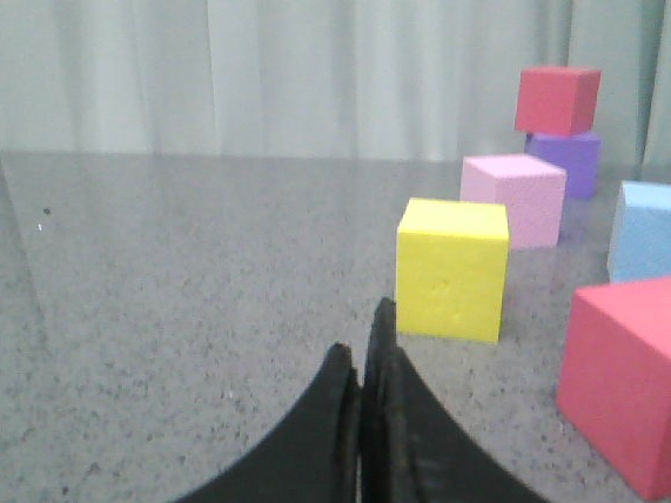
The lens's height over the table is 16.6 cm.
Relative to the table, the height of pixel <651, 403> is 3.8 cm.
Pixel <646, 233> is 4.2 cm above the table.
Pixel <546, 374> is 0.0 cm above the table.
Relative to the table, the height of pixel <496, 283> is 3.6 cm.
